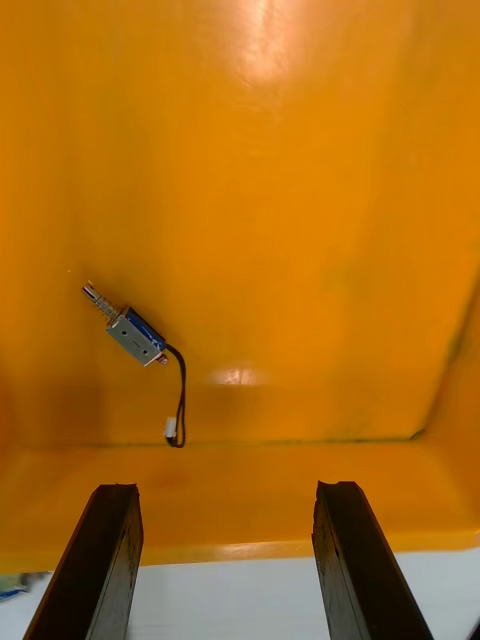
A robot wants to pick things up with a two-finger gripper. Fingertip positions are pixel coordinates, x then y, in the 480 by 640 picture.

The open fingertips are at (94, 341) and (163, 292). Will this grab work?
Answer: Yes

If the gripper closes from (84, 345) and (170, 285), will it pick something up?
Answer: Yes

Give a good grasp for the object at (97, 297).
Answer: [[99, 336], [151, 293]]

